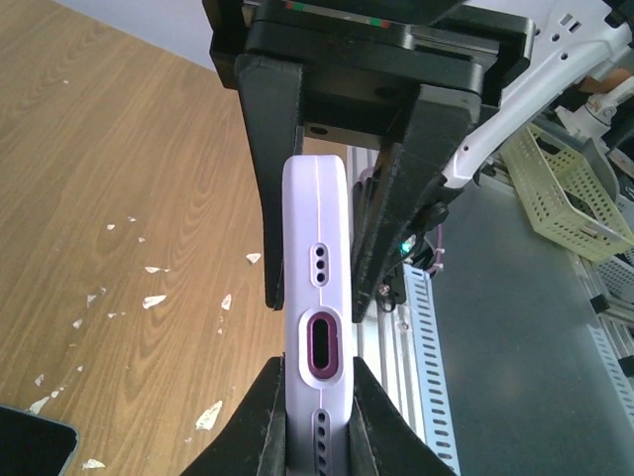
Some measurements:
Query: How far away from the viewer does the surface at (153,186) sit? A rough figure will do.
Result: 17 in
Query: what is distance of the surface at (572,229) to the camera
A rough figure will do.
Result: 29 in
Query: From where the camera sits, does the surface at (293,231) lie nearer than the surface at (282,63)?
Result: Yes
Query: Not the pixel distance, the real one: how far is the surface at (362,67) from the surface at (153,186)? A rough figure will do.
Result: 15 in
Query: What is the distance between the surface at (572,229) and the surface at (462,433), measured point to point? A rough figure will do.
Result: 20 in
Query: Report the depth value at the surface at (462,433). A rough figure will do.
Result: 17 in
